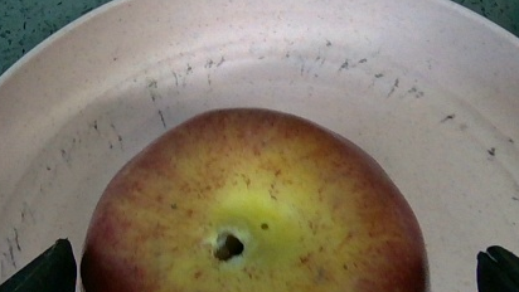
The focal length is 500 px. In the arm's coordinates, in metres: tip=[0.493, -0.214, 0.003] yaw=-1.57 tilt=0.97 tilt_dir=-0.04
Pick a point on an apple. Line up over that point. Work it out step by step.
Apple: at (253, 269)
Where the gripper would land: (271, 261)
Error right in the picture ≈ -0.006 m
Error up in the picture ≈ -0.006 m
Picture right, in the arm's axes = (cos(yaw), sin(yaw)) = (cos(-1.57), sin(-1.57)) = (0.001, -1.000)
Picture up, in the arm's axes = (-sin(yaw), cos(yaw)) = (1.000, 0.001)
Move = error right × picture right + error up × picture up = -0.006 × (0.001, -1.000) + (-0.006) × (1.000, 0.001) = (-0.006, 0.006) m
New position = tip + move = (0.493, -0.214) + (-0.006, 0.006) = (0.487, -0.208) m
Length of the move = √((-0.006)² + 0.006²) = 0.008 m
Lined up already (within 0.02 m)? 0.008 < 0.02, so yes
